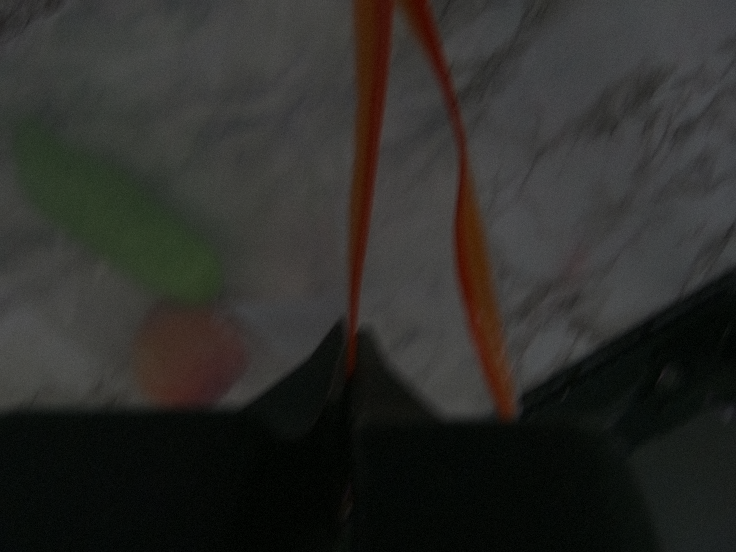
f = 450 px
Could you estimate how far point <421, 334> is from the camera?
36.0 centimetres
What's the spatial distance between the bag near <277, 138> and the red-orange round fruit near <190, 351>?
15.6 centimetres
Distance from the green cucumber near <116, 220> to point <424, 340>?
23.3 centimetres
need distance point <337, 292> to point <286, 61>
15.5 centimetres
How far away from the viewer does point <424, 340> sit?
36.3 centimetres
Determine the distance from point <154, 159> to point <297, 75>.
10.0 centimetres
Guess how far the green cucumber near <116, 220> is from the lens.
26.5 centimetres
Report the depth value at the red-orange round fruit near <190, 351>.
31.1 centimetres
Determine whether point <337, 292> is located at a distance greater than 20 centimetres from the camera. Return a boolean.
true
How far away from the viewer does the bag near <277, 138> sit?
28.3 centimetres
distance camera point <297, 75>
27.5 centimetres
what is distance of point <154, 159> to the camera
26.8 centimetres
